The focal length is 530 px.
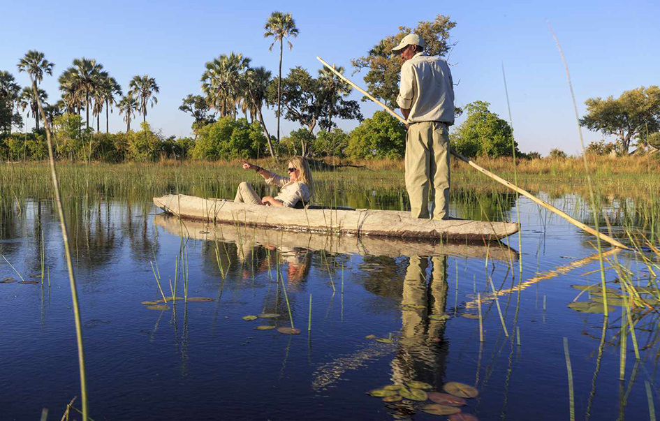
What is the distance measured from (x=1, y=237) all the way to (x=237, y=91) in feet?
150

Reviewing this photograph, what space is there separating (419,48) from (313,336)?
15.3 feet

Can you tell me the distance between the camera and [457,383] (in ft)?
8.02

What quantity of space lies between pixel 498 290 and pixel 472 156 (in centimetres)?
3241

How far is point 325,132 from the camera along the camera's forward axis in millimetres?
39656

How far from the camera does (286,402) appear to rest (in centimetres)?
226

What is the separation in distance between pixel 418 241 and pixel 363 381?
454 cm

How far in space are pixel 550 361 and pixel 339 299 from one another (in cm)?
163

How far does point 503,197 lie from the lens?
1530 cm

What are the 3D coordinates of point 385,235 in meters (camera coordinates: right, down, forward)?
(0.73, 0.33, 6.92)

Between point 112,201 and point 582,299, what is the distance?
10656mm

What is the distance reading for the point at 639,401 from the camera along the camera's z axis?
90.0 inches

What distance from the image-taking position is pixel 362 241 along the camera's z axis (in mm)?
6879

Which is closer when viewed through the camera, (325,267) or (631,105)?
(325,267)

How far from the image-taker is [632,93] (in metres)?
44.2

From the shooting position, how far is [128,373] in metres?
2.53

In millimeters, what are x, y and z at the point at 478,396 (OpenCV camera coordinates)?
(654, 820, 2314)

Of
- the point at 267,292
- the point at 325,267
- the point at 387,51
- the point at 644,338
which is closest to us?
the point at 644,338

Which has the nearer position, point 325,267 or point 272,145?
point 325,267

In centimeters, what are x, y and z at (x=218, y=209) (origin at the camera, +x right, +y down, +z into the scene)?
(-172, -2, 809)

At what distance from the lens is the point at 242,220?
7.92 meters

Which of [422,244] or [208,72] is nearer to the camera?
[422,244]

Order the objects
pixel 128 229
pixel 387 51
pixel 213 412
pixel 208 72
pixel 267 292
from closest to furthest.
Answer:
1. pixel 213 412
2. pixel 267 292
3. pixel 128 229
4. pixel 387 51
5. pixel 208 72
